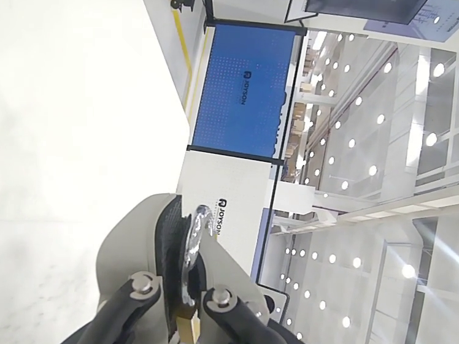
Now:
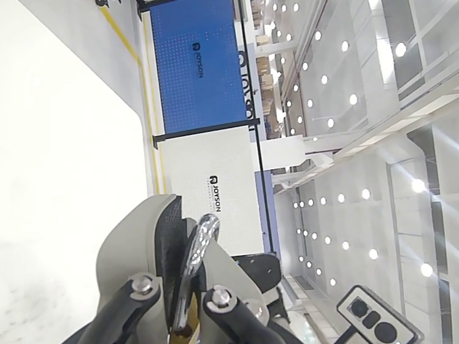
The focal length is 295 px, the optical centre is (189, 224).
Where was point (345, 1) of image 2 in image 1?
[394, 78]
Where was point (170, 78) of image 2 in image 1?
[212, 95]
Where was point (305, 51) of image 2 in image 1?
[342, 111]
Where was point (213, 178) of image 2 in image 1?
[222, 201]
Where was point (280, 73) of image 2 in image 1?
[312, 124]
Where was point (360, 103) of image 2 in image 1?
[378, 176]
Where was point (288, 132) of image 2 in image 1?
[302, 180]
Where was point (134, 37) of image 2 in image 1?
[193, 46]
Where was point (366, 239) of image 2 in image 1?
[343, 305]
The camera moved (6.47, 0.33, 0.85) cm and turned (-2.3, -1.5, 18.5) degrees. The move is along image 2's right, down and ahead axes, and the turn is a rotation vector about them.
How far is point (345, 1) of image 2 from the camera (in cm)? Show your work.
In image 1: (394, 78)
Lens distortion: too large to triangulate
Depth by eye ~ 525.3 cm
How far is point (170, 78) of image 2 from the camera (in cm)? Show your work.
In image 1: (212, 95)
Lens distortion: small
Corrected for the turn = (212, 95) rotated by (2.3, 1.5, -18.5) degrees = (175, 79)
Disparity in x = 175 - 170 = 5 px, too small to triangulate
Depth by eye ~ 325.5 cm
